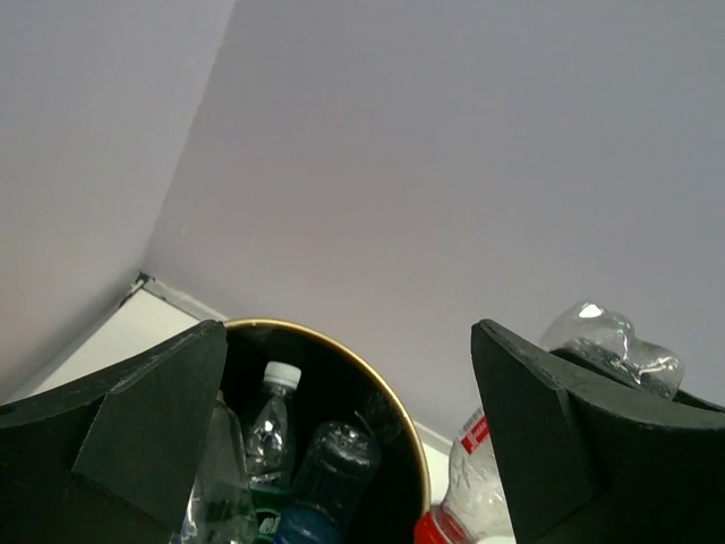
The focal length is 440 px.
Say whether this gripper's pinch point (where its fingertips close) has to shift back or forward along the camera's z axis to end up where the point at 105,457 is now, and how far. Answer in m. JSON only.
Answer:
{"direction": "back", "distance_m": 0.067}

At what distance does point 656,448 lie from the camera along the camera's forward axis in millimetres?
55

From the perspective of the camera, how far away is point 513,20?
467 mm

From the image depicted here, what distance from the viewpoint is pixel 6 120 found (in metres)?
0.28

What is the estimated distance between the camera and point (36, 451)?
0.07 meters

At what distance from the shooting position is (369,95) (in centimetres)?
52.9

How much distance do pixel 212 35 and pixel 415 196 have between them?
0.30 m

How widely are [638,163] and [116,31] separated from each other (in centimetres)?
54.7

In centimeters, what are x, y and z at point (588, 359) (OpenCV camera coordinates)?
(10.0, 3.7, 19.8)

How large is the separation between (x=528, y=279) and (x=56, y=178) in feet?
1.83

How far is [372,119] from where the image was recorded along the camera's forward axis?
21.38 inches

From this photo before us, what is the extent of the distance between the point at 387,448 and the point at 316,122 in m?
0.39

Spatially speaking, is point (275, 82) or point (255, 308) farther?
point (255, 308)

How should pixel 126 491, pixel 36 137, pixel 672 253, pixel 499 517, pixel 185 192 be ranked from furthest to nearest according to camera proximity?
pixel 185 192 > pixel 672 253 > pixel 36 137 > pixel 499 517 > pixel 126 491

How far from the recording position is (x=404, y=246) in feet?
2.05

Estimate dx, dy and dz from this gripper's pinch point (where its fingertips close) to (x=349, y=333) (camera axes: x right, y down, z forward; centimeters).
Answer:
(-2.1, 7.4, 57.2)

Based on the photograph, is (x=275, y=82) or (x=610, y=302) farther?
(x=610, y=302)

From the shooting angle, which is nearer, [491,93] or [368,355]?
[491,93]

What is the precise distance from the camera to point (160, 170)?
566 millimetres

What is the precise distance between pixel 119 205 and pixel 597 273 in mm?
614

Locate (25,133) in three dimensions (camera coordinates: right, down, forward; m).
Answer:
(-0.236, -0.101, 0.304)

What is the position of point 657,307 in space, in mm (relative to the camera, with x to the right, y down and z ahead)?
(409, 41, 615)

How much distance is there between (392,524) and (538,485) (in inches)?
11.60

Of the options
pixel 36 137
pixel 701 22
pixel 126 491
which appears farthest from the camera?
pixel 701 22

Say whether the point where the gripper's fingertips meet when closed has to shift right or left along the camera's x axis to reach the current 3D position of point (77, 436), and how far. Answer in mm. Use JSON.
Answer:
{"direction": "left", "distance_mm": 43}

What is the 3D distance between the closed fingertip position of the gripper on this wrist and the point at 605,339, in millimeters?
140

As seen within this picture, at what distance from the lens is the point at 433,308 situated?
26.55 inches
